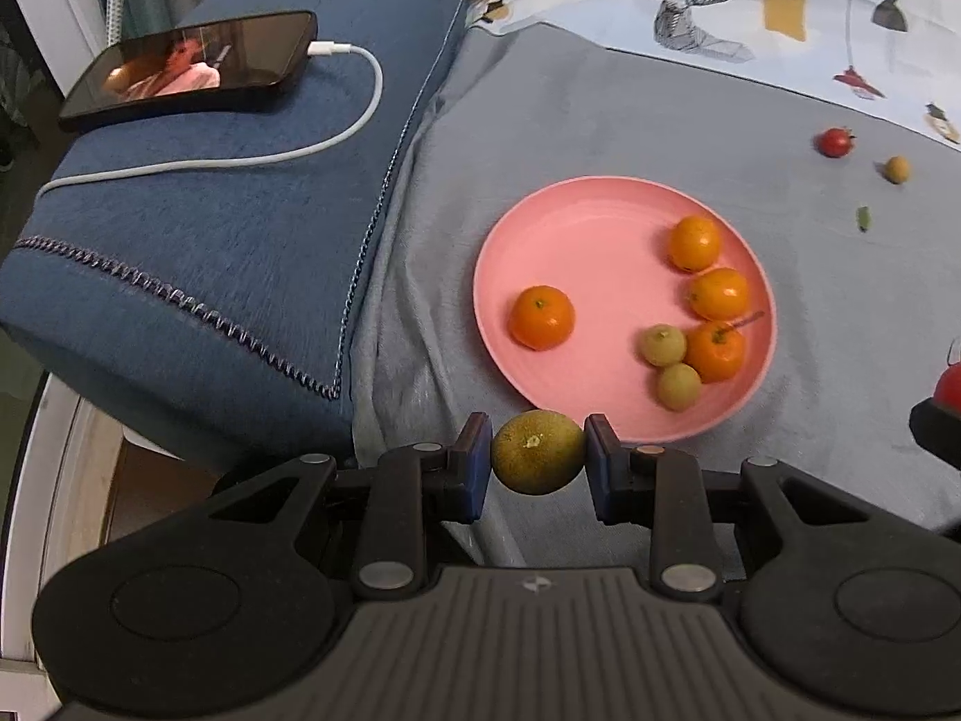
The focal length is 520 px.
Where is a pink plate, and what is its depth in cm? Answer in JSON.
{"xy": [596, 226], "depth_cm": 36.7}
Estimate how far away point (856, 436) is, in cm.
30.0
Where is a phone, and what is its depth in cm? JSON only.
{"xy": [191, 66], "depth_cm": 20.7}
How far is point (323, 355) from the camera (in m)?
0.249
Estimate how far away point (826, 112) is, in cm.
48.6
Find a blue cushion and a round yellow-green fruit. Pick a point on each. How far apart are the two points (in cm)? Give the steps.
Blue cushion: pixel (278, 198), depth ≈ 21.7 cm
Round yellow-green fruit: pixel (539, 451), depth ≈ 12.8 cm
Gap in the image plane ≈ 15.1 cm
Depth gap = 21.7 - 12.8 = 8.9 cm
Total distance = √(gap in the image plane² + depth gap²) = √(15.1² + 8.9²) = 17.5 cm
